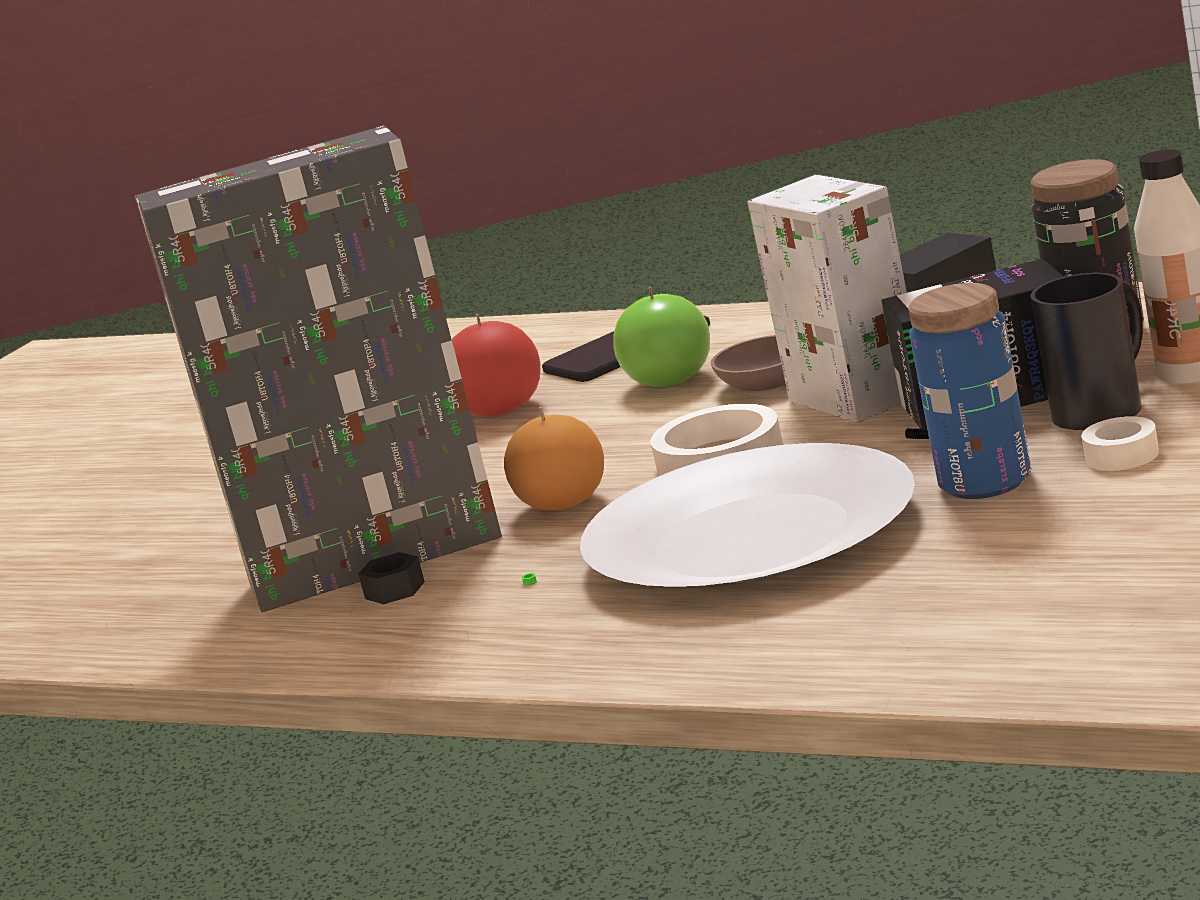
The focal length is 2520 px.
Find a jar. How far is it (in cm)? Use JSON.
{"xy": [969, 391], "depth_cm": 169.3}
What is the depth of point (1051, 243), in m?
1.922
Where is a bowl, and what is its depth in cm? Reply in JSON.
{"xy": [750, 364], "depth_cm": 207.1}
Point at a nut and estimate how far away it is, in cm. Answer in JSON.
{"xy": [391, 578], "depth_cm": 178.4}
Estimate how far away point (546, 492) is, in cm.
185.1
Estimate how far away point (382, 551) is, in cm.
183.6
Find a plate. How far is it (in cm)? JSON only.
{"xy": [747, 515], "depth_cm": 178.2}
